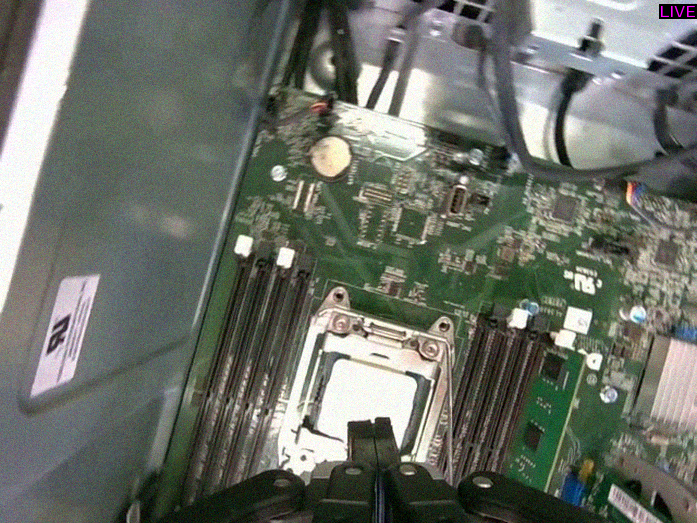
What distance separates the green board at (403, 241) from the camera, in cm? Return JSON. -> {"estimate_cm": 22.1}
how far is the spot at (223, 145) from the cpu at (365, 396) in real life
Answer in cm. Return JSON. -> {"estimate_cm": 13.4}
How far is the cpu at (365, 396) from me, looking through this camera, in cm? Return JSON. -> {"estimate_cm": 21.2}
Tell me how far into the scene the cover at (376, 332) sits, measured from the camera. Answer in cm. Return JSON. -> {"estimate_cm": 21.5}
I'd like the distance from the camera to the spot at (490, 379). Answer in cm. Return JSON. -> {"estimate_cm": 21.7}
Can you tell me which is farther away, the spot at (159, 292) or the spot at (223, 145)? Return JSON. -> {"estimate": "spot at (223, 145)"}
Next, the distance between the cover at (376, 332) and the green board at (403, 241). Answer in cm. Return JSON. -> {"estimate_cm": 4.8}
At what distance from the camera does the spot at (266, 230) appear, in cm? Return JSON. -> {"estimate_cm": 22.0}
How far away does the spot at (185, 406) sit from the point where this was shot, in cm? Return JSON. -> {"estimate_cm": 21.9}
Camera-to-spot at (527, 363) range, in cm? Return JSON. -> {"estimate_cm": 21.5}
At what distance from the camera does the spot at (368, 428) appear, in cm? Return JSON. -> {"estimate_cm": 14.8}
